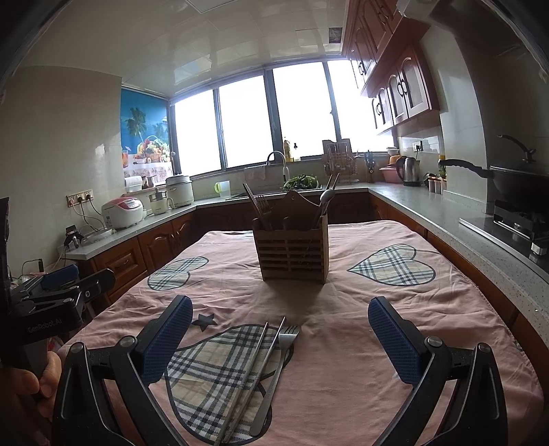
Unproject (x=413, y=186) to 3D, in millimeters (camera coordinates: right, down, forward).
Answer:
(992, -358, 1296)

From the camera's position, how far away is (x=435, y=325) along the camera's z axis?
216mm

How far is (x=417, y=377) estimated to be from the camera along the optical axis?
0.053m

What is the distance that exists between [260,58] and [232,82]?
1.539ft

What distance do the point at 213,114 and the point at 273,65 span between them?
3.079ft

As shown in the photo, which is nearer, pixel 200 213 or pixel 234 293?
pixel 234 293

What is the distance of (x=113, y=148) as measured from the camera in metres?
1.322

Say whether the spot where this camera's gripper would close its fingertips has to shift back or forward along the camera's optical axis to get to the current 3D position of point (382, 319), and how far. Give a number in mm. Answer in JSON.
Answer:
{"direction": "back", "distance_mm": 38}

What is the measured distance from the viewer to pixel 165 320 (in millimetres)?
82

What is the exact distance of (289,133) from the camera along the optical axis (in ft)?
6.972

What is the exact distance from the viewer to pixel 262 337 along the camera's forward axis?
0.290m

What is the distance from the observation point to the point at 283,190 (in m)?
1.810

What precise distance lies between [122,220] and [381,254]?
1500 millimetres

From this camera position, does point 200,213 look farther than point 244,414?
Yes

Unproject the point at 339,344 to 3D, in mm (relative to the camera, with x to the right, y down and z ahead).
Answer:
(84, 150, 255)

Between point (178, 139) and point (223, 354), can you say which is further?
point (178, 139)

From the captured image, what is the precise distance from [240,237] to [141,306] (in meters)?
0.471

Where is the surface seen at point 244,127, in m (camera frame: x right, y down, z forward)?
(-0.394, -1.252, 2.196)

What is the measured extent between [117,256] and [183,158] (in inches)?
74.85

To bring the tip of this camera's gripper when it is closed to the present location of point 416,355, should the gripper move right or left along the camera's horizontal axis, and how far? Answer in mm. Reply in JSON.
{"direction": "right", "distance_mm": 52}

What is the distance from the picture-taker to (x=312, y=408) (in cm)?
16.8

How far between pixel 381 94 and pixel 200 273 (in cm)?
184.8

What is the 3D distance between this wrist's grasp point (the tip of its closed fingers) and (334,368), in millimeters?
168

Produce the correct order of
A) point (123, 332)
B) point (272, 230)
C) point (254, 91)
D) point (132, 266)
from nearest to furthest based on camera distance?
point (123, 332) < point (272, 230) < point (132, 266) < point (254, 91)

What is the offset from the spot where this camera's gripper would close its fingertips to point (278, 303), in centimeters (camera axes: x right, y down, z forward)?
(-0.1, 8.7, 24.1)

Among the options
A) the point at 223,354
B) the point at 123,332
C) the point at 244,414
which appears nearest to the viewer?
the point at 244,414

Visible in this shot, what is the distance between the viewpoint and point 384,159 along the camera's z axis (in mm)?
1750
